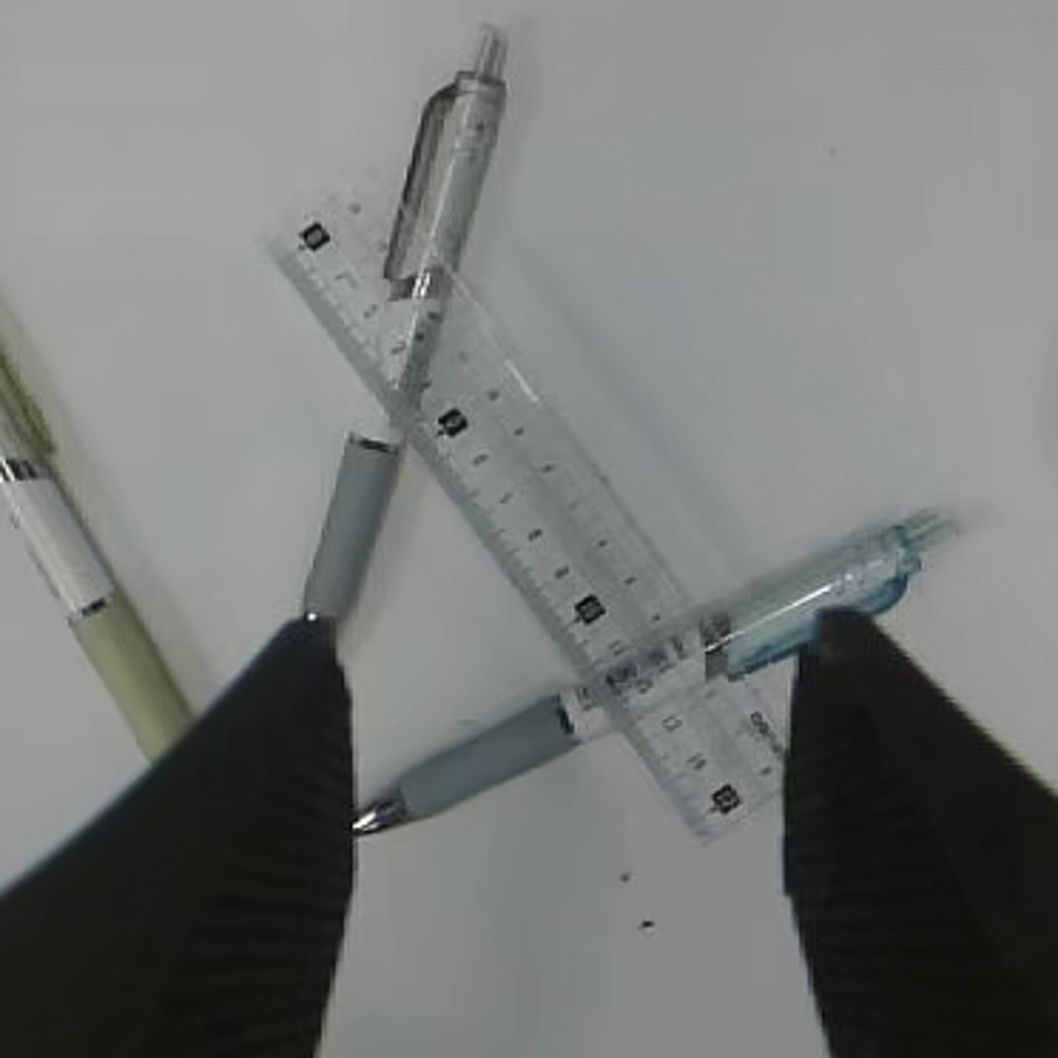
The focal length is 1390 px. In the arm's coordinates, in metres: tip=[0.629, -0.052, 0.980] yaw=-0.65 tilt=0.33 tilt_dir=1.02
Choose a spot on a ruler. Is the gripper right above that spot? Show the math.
Ruler: pixel (513, 484)
Spot straight below the gripper: (573, 393)
Gap right in the image: about -0.013 m
Gap up in the image: about -0.019 m
Image right, in the arm's axes = (cos(yaw), sin(yaw)) = (cos(-0.65), sin(-0.65)) = (0.796, -0.605)
Image up, in the arm's axes = (-sin(yaw), cos(yaw)) = (0.605, 0.796)
Move = gap right * image right + gap up * image up = -0.013 * (0.796, -0.605) + (-0.019) * (0.605, 0.796) = (-0.022, -0.007) m
Target = tip + move = (0.629, -0.052) + (-0.022, -0.007) = (0.607, -0.059) m
Distance to move = sqrt((-0.022)^2 + (-0.007)^2) = 0.023 m
Lined up (within 0.02 m)? 0.023 >= 0.02, so no
